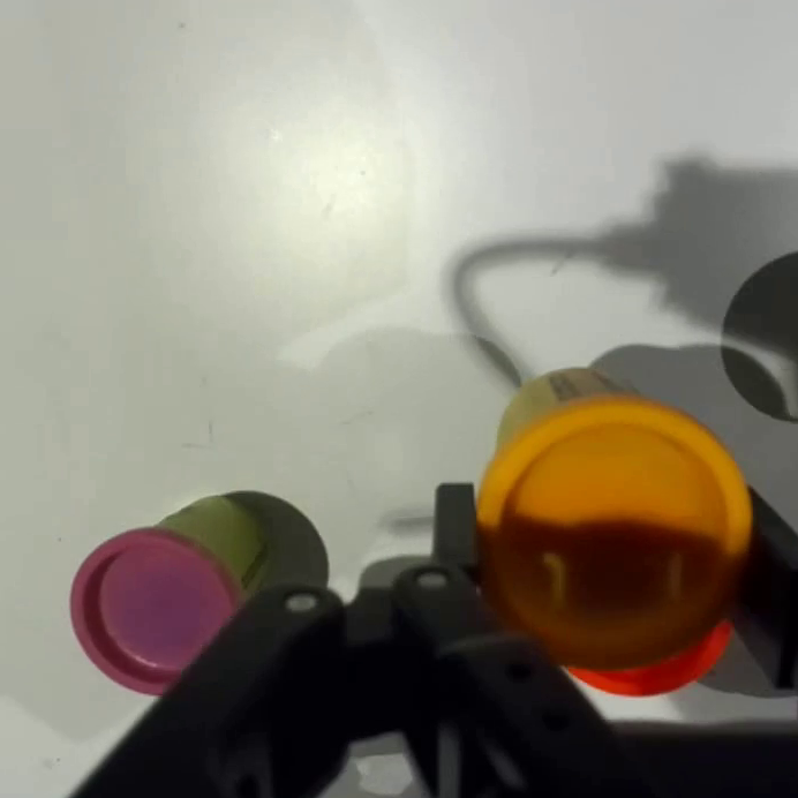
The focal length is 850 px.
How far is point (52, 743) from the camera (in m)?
0.326
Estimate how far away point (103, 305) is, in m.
0.283
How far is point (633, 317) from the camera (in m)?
0.262
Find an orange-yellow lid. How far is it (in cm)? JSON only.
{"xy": [610, 505], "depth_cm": 15.0}
